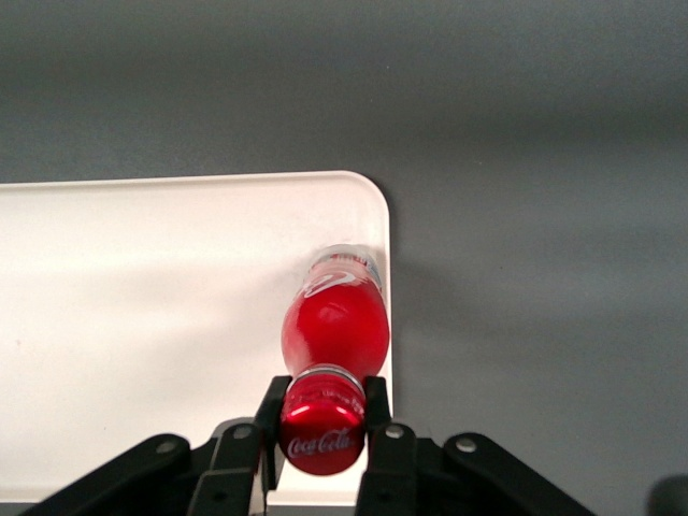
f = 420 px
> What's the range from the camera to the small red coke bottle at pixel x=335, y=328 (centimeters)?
Looks like 16.9 cm.
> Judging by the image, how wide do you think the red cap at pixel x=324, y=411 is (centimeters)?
2.4 cm wide.
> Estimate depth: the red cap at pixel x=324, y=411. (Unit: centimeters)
Approximately 11.9 cm.
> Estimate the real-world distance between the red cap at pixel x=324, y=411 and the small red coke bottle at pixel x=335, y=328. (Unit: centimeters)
Estimated: 5.3 cm.
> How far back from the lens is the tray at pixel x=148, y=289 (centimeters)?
Estimated at 32.2 cm.
